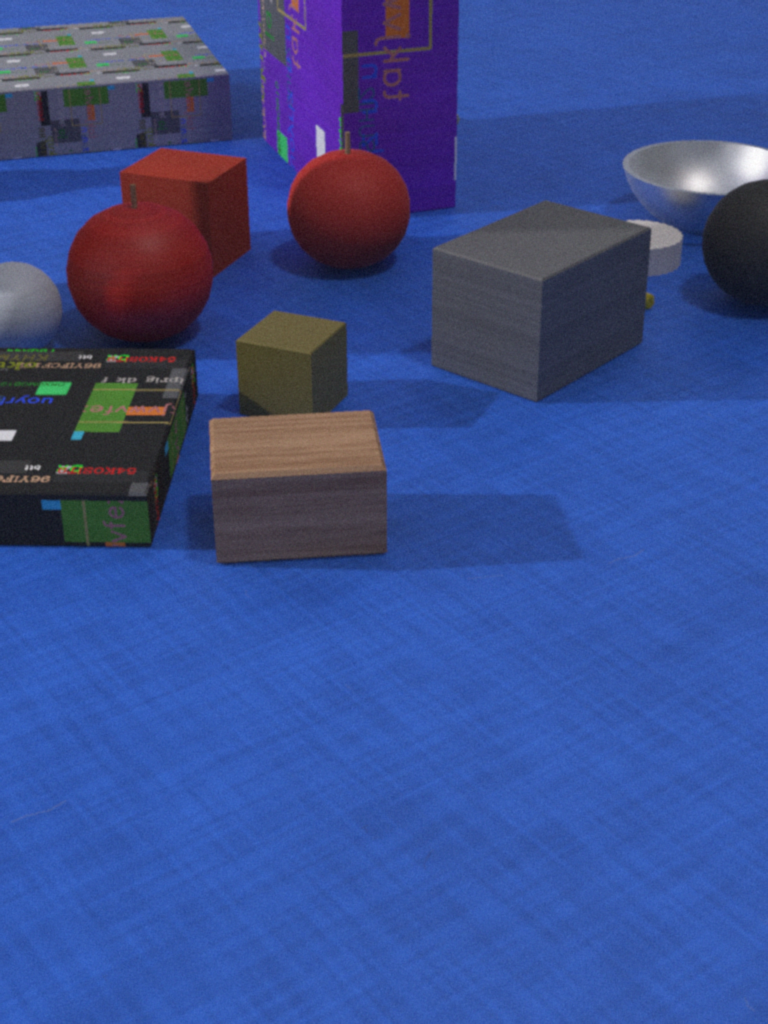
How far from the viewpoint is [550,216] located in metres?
0.67

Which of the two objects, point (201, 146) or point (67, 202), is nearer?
point (67, 202)

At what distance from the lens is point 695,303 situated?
727 mm

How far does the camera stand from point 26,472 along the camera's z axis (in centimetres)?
54.4

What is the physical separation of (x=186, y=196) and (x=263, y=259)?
0.180 feet

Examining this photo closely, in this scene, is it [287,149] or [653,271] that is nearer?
[653,271]

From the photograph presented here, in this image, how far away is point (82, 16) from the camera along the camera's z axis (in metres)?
1.24

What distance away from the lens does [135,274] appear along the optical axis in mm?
655

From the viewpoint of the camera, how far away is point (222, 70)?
3.075 ft

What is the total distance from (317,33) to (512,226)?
0.22 metres

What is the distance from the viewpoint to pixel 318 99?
2.732 feet

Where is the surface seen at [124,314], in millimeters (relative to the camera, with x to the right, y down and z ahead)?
(-109, -83, 662)

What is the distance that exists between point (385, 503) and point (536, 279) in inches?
5.39

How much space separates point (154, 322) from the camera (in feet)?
2.19

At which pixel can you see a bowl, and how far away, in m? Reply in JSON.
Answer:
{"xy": [691, 174], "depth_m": 0.845}

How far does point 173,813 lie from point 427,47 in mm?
496

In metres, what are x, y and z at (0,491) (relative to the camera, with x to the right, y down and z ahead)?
(-0.130, -0.007, 0.532)

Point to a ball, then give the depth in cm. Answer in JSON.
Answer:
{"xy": [27, 306], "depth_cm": 65.7}

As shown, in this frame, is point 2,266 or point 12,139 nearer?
point 2,266
